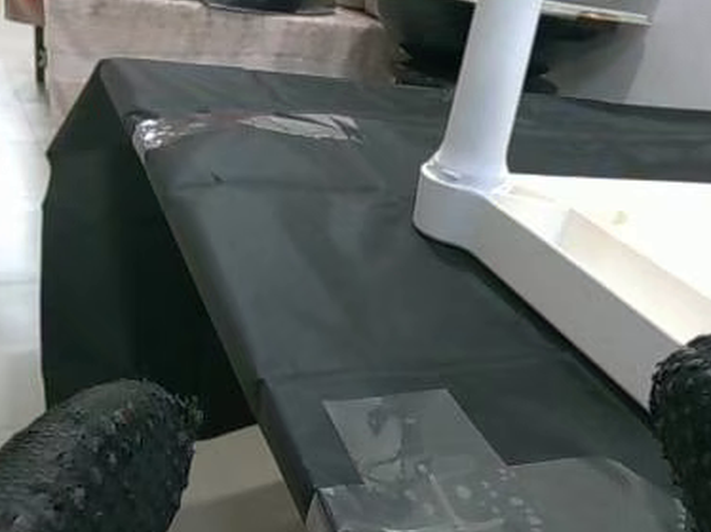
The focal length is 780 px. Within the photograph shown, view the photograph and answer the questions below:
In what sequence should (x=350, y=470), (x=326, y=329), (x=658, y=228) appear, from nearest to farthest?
1. (x=350, y=470)
2. (x=326, y=329)
3. (x=658, y=228)

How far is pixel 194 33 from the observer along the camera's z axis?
1.240 m

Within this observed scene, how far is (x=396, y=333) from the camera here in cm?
34.2

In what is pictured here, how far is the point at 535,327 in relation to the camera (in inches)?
14.49

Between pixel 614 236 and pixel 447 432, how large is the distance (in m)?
0.174

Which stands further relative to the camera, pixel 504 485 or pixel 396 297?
pixel 396 297

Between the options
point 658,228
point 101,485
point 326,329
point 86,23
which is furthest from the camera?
point 86,23

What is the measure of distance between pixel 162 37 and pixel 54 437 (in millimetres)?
1226

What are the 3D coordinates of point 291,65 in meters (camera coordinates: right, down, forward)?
(-0.104, -0.334, 1.333)

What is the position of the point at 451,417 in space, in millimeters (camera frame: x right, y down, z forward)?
(37, 57, 287)

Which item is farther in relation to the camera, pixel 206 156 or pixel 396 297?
pixel 206 156

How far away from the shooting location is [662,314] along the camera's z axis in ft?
1.181

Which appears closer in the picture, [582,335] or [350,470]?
[350,470]

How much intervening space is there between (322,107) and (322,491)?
1.661 feet

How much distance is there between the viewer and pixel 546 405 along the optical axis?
0.305m

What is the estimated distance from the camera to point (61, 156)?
799 millimetres

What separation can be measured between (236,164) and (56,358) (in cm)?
47.0

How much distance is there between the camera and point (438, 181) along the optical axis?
446mm

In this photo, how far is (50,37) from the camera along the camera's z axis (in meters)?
1.145

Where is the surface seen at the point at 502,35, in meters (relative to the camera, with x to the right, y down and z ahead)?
(0.078, -0.121, 0.417)

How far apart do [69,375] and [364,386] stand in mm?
656

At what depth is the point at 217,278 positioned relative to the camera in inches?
14.75

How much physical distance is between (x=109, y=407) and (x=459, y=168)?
0.374m
